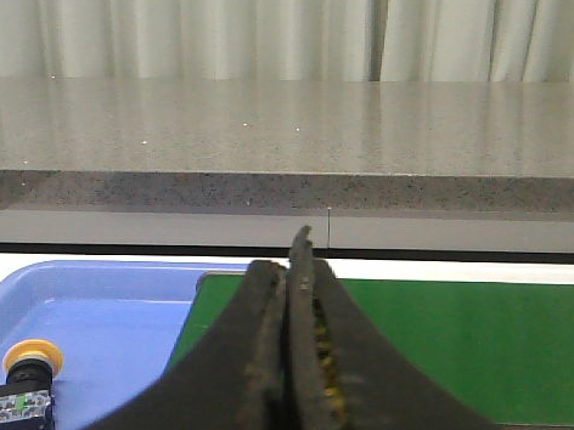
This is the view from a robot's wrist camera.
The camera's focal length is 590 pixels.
What depth would a depth sensor at the camera report for the point at (300, 39)? I'd say 1.176 m.
Estimate depth: the point at (22, 403). Roughly 0.384 m from the viewpoint.
From the camera's viewpoint, is the point at (253, 231) closer in than the point at (538, 77)? True or false? True
